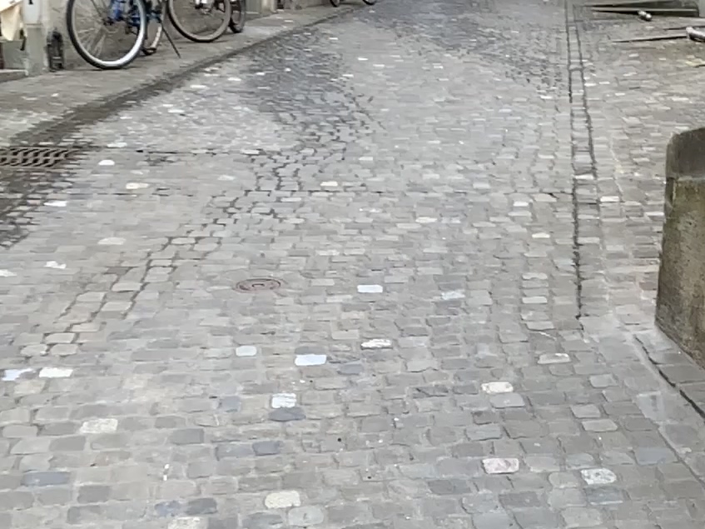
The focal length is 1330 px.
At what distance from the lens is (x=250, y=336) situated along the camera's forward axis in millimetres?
4295

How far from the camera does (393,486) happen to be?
324cm

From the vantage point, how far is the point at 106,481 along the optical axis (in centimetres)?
332

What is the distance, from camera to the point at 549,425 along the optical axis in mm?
3559

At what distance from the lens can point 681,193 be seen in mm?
3986
